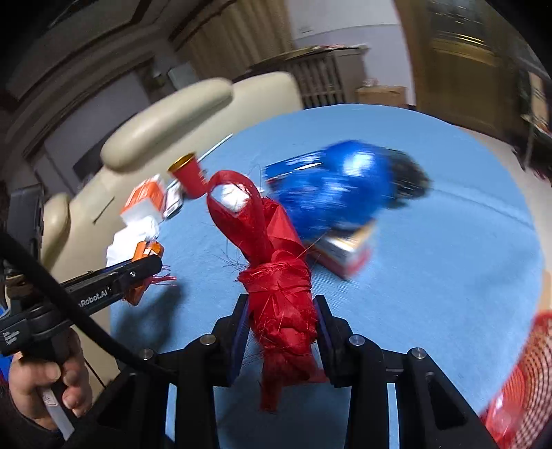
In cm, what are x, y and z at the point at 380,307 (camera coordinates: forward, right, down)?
(16.1, 8.7, 5.4)

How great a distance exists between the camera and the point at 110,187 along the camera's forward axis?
1.585 ft

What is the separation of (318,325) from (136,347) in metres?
0.255

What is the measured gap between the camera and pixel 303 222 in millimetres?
147

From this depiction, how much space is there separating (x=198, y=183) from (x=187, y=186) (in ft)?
0.082

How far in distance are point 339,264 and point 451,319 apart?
116 mm

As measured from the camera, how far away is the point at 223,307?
0.213m

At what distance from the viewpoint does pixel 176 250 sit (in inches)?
12.36

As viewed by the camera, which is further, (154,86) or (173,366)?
(154,86)

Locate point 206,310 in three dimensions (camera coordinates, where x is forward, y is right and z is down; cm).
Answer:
(21.7, -8.0, 7.4)

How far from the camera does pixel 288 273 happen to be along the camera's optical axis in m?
0.108

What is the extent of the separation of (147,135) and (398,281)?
689 mm

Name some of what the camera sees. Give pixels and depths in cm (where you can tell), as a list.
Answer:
- red mesh basket [524, 380]
- knotted red plastic bag [276, 276]: 10.4 cm

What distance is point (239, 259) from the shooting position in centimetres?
25.4

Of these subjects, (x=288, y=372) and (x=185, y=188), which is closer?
(x=288, y=372)

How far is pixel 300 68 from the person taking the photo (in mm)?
1565

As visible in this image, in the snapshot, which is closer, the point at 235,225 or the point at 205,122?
the point at 235,225

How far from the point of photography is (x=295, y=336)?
0.091 meters
